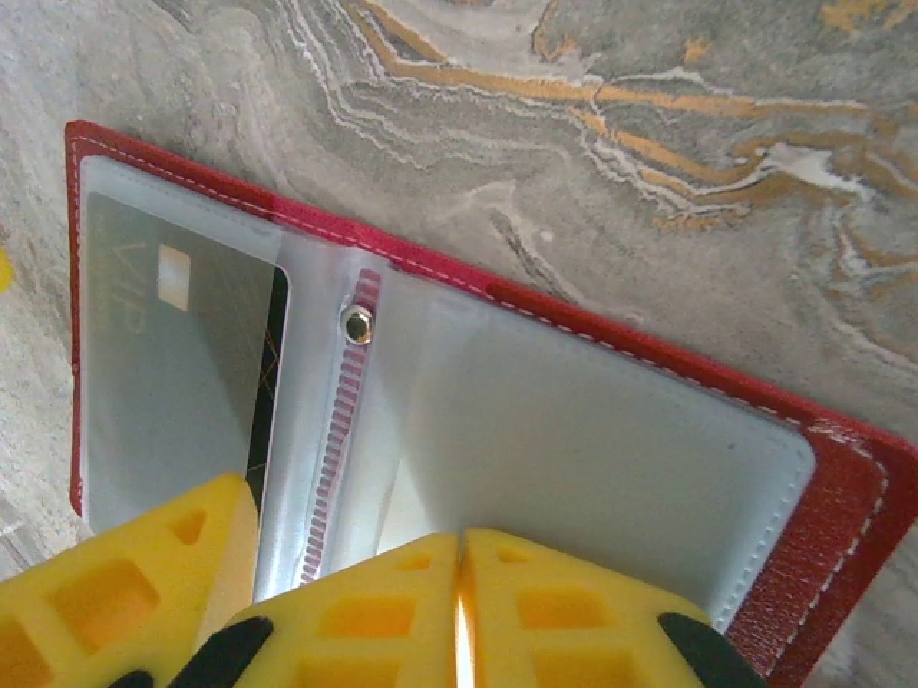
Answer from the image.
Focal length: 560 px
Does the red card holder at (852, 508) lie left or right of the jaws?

right

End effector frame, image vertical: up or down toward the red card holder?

up

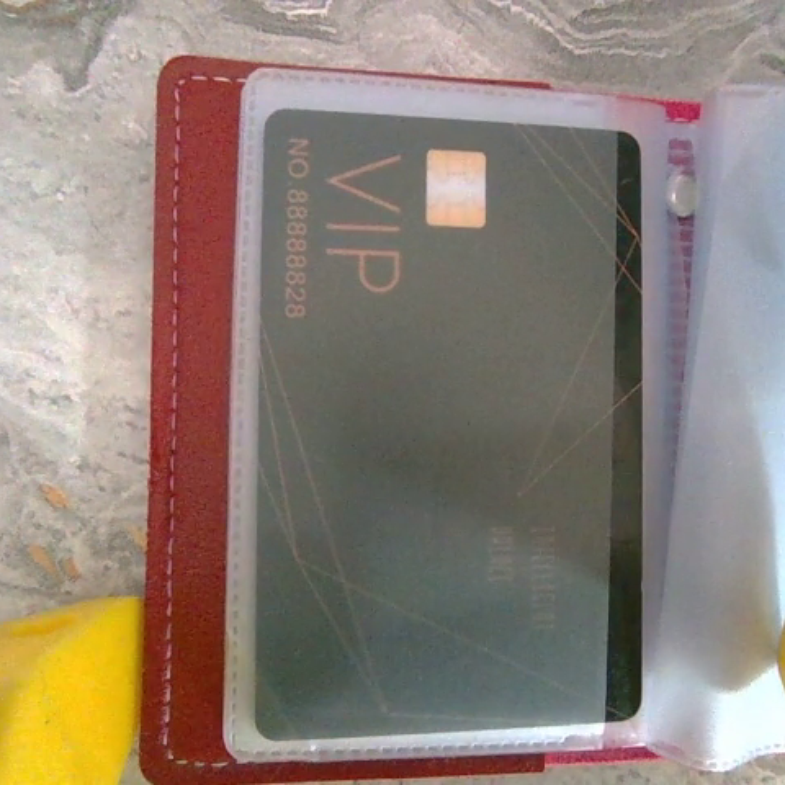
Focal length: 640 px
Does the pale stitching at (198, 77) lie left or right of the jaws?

left

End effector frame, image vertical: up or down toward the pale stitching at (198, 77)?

up

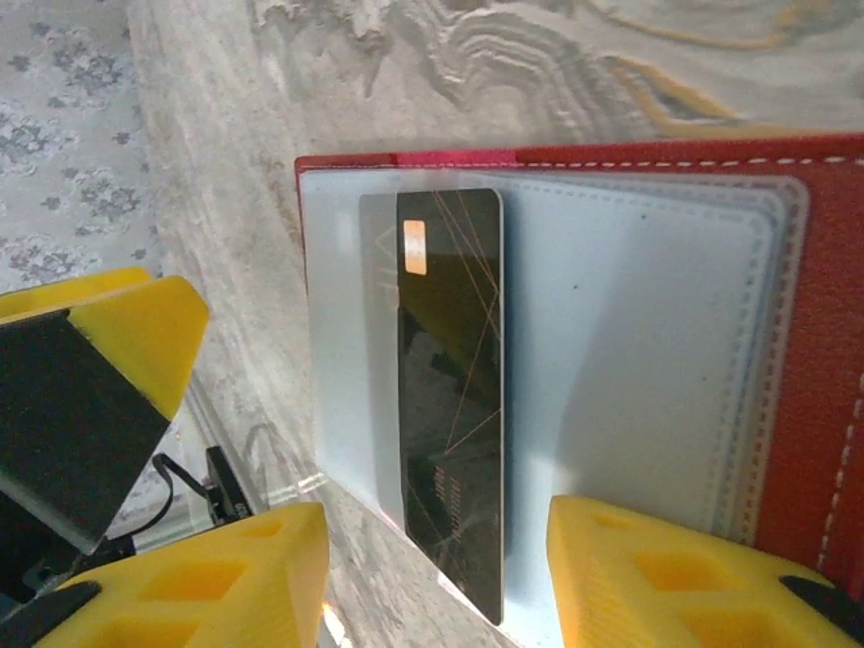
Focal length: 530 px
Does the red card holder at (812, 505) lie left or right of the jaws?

right

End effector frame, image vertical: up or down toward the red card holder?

up

